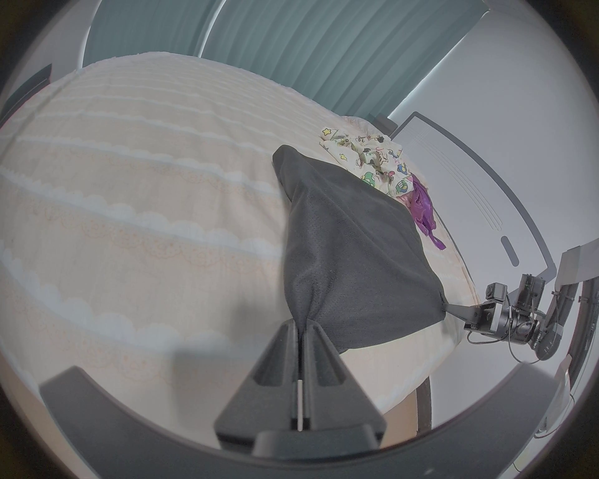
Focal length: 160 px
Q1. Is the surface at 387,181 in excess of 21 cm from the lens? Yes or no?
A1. yes

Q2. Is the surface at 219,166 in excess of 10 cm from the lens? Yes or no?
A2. yes

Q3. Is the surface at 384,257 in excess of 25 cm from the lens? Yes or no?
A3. no

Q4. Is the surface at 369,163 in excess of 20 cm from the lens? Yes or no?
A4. yes

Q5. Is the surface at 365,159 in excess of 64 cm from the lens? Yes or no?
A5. no

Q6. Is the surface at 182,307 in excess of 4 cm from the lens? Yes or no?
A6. yes

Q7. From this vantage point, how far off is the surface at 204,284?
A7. 9.4 cm

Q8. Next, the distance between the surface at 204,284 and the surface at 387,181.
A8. 40.4 cm

